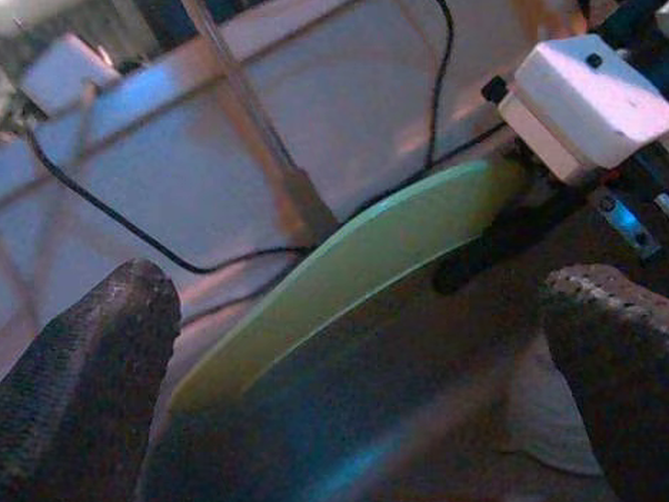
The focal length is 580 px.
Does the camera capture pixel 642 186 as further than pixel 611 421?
Yes

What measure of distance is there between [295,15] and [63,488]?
0.54m

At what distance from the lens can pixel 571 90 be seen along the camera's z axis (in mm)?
186

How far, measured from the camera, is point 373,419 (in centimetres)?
51.6

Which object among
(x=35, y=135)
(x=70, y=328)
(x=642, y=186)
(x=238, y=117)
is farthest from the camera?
(x=238, y=117)

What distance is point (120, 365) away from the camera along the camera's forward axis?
77 mm

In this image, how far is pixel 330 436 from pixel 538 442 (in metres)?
0.17

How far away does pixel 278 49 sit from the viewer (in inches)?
21.83

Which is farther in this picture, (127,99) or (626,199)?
(127,99)

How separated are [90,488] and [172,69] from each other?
0.50 m

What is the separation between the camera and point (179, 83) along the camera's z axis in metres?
0.52

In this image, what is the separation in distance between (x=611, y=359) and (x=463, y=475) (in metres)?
0.43

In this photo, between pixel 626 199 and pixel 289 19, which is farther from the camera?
pixel 289 19

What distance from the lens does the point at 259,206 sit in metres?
0.57

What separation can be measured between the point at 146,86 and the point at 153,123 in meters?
0.03

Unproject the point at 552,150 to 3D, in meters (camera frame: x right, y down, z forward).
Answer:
(0.075, -0.034, 0.200)

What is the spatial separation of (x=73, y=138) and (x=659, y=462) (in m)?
0.50

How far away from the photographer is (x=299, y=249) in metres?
0.56

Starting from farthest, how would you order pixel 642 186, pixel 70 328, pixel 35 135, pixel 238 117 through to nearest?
pixel 238 117, pixel 35 135, pixel 642 186, pixel 70 328

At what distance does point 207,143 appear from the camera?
1.774ft

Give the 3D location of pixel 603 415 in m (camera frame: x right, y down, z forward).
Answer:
(0.040, 0.025, 0.087)

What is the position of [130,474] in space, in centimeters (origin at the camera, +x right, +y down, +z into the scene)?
(-2.9, 3.1, 7.9)

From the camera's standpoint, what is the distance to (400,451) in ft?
1.69
